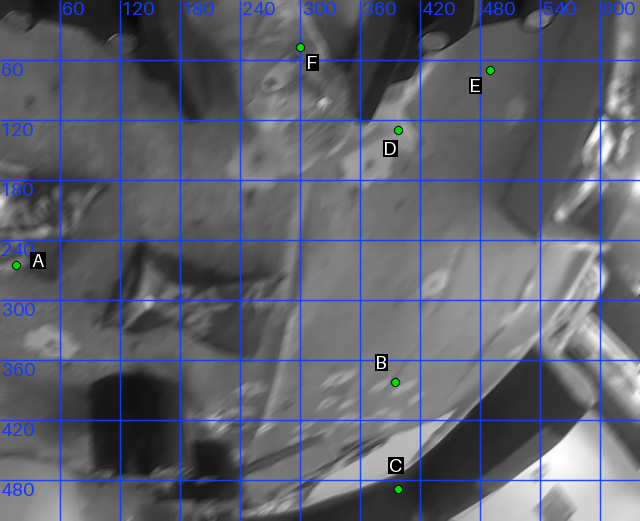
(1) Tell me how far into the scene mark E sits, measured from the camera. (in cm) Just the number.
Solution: 15.4
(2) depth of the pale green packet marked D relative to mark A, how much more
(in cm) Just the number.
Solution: 5.4
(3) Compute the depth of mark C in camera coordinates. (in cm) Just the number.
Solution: 132.9
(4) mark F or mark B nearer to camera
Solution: mark F
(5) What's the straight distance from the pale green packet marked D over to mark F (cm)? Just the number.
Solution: 5.9
